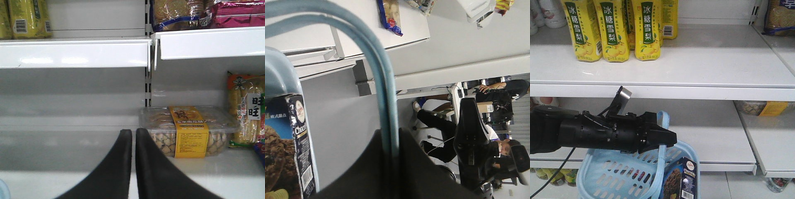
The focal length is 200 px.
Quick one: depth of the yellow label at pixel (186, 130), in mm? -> Along the camera's viewing axis, the yellow label at pixel (186, 130) is 468 millimetres out.
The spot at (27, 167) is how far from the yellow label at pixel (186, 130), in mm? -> The real-world distance between the yellow label at pixel (186, 130) and the spot at (27, 167) is approximately 394 millimetres.
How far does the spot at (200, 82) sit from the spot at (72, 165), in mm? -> A string stretched from the spot at (72, 165) to the spot at (200, 82) would measure 415 millimetres.
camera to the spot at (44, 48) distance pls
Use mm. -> The range from the camera to the spot at (44, 48) is 251 millimetres.
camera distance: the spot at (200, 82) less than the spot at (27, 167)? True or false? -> false
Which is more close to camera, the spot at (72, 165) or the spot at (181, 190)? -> In the depth comparison of the spot at (72, 165) and the spot at (181, 190), the closer one is the spot at (181, 190).
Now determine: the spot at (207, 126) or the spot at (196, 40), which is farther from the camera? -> Ranking the spot at (207, 126) and the spot at (196, 40) by depth, the farther comes out as the spot at (207, 126).
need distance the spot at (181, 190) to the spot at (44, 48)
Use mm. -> The estimated distance from the spot at (44, 48) to the spot at (181, 190) is 239 millimetres.
